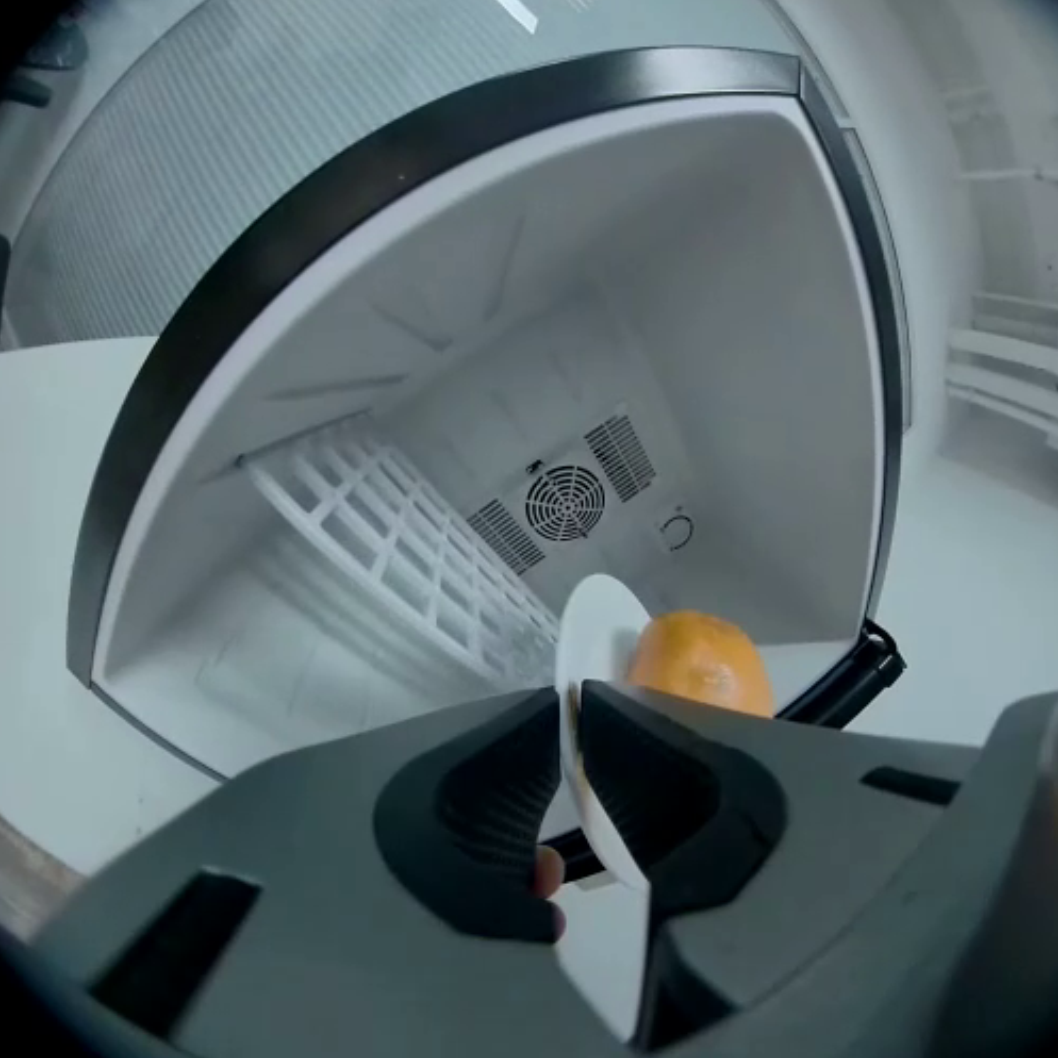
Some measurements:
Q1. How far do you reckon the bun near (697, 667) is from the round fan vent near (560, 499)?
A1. 206 mm

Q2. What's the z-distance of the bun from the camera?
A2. 126 mm

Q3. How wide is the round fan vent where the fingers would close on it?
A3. 75 mm

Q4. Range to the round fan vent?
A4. 301 mm

